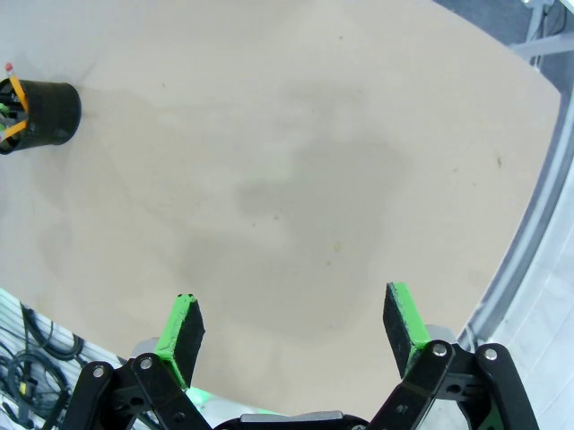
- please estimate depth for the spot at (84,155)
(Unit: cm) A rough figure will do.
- About 34 cm from the camera.
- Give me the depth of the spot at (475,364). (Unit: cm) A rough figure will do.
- Depth: 8 cm.
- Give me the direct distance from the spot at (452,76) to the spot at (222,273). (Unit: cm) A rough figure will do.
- I'd say 35 cm.
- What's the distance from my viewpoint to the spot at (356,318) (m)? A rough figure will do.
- Roughly 0.39 m.
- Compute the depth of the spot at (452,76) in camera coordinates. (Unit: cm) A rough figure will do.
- Looks like 31 cm.
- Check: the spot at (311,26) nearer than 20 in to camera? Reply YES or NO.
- YES
